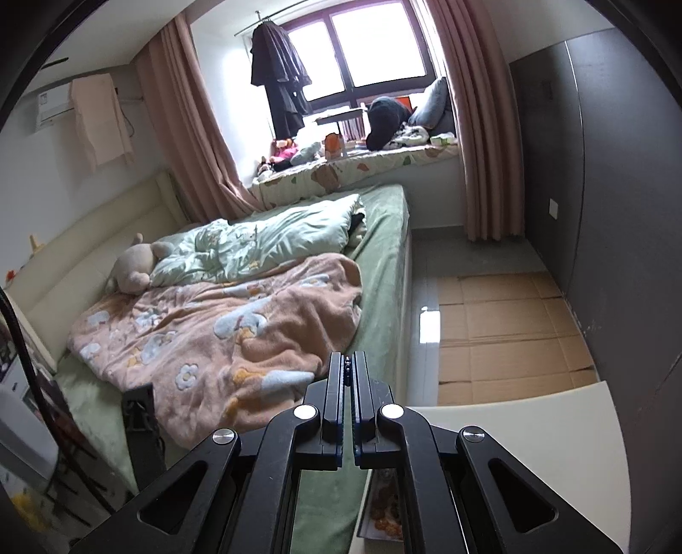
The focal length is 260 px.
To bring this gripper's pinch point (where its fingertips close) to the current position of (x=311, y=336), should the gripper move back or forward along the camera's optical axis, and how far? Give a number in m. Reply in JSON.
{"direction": "forward", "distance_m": 0.396}

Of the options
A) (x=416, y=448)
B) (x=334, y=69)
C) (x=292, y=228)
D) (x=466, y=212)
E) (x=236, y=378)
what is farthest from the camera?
(x=334, y=69)

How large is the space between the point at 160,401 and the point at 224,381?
8.21 inches

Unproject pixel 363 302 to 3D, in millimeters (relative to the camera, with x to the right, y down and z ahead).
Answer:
(47, 22, 653)

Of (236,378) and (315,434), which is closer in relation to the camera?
(315,434)

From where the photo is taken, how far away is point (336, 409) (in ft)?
0.280

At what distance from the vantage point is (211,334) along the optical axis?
561mm

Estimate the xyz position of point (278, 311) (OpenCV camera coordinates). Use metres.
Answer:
(-0.145, 0.038, 0.557)

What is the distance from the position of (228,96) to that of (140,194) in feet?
3.535

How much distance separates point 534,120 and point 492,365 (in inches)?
49.06

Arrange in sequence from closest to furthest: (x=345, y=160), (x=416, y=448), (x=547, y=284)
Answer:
(x=416, y=448), (x=547, y=284), (x=345, y=160)

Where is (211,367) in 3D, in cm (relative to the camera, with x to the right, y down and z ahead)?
(-27.1, 14.8, 46.9)

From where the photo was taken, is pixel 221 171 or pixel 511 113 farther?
pixel 221 171

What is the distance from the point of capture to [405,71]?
1694 millimetres

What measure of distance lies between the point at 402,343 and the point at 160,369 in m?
0.683

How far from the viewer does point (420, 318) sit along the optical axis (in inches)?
45.93

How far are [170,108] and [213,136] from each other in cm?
49.6

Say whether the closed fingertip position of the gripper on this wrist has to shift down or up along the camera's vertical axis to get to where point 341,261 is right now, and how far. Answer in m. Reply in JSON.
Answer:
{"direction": "up", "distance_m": 0.127}

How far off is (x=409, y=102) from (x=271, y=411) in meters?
2.425

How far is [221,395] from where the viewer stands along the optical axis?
40.1cm

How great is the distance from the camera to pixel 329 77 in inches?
73.96

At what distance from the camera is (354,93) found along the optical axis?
193.6 cm

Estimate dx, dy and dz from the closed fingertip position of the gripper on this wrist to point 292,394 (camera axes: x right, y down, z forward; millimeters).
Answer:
(-91, 135, 292)

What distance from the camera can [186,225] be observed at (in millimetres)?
1971

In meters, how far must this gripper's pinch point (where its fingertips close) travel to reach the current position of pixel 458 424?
0.324

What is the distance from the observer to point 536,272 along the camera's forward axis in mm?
1160

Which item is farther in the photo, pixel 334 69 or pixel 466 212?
pixel 334 69
